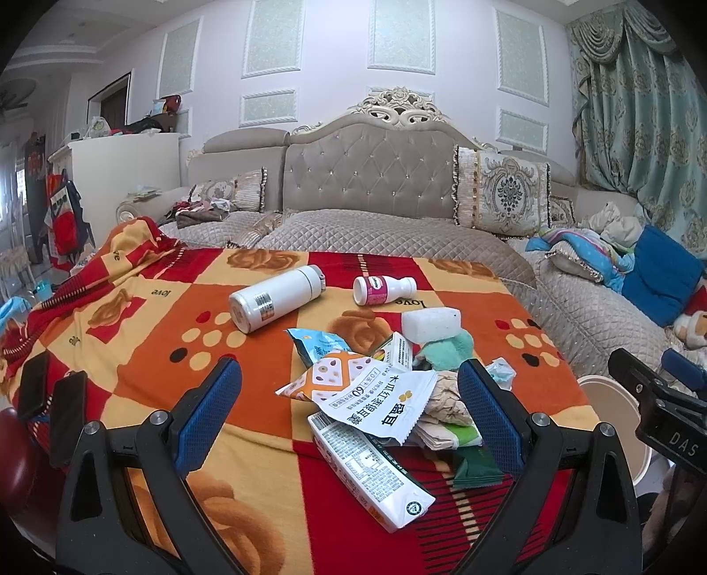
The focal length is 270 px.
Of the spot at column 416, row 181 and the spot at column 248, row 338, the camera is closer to the spot at column 248, row 338.
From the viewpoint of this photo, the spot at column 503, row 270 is 1.15 m away.
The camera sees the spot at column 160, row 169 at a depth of 1.58 m.
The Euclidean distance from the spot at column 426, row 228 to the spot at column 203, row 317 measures 1.22 m.
